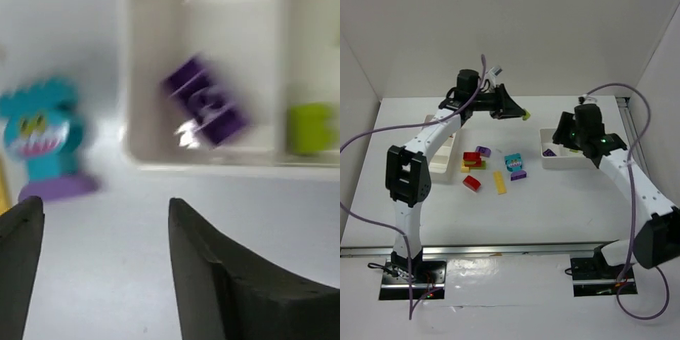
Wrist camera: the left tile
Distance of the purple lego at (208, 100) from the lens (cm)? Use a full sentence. The purple lego at (208, 100) lies at roughly 27.5 centimetres from the camera.
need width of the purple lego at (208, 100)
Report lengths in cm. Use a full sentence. The purple lego at (208, 100) is approximately 3.1 centimetres in width.
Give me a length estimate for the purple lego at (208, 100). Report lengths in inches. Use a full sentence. Taking its longest dimension, the purple lego at (208, 100) measures about 2.5 inches.
